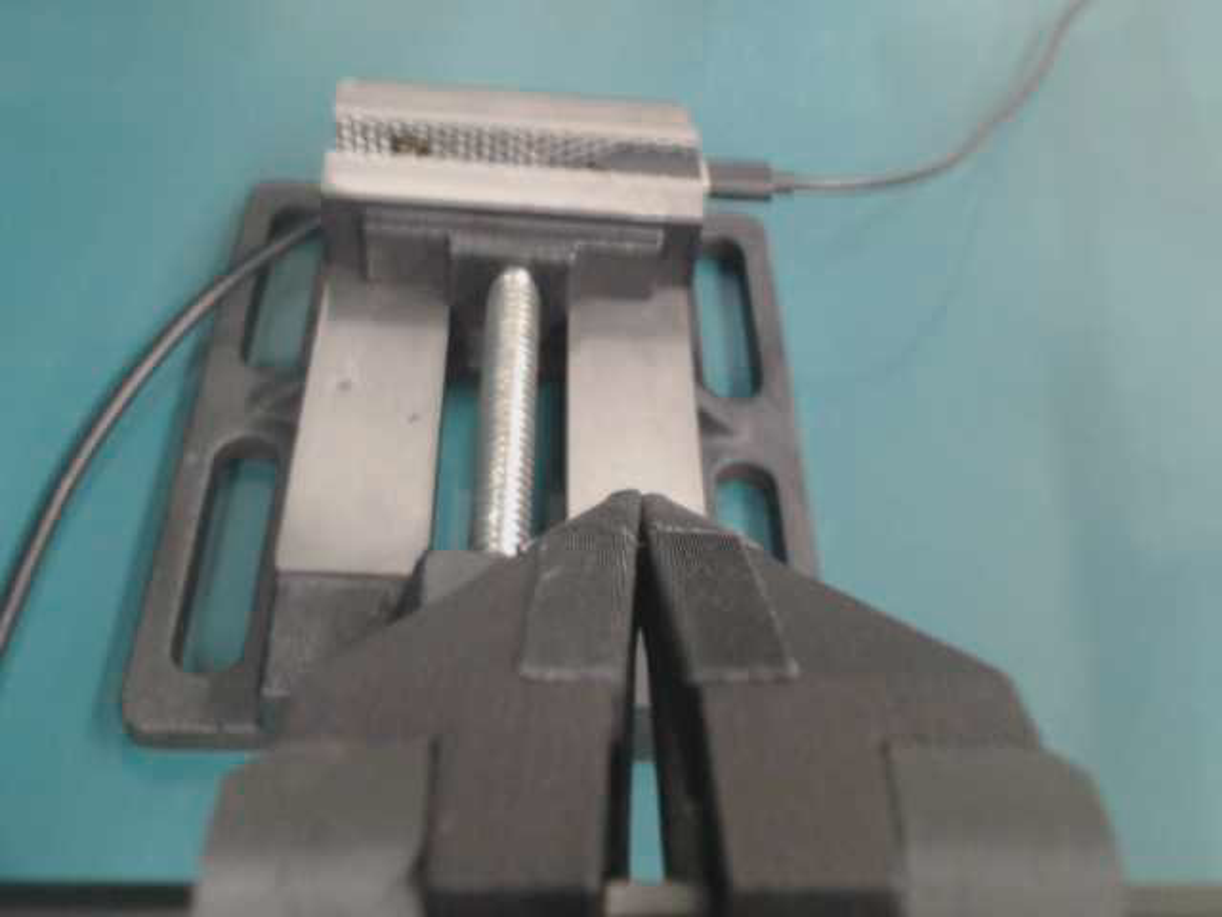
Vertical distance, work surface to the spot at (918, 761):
20.6 centimetres
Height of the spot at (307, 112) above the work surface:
0.0 centimetres
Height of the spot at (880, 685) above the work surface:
20.1 centimetres
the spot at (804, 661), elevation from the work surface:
19.9 centimetres
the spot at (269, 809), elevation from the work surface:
20.4 centimetres
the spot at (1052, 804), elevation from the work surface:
20.8 centimetres
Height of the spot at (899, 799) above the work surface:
20.7 centimetres
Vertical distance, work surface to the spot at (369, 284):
3.0 centimetres
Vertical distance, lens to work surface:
26.6 centimetres
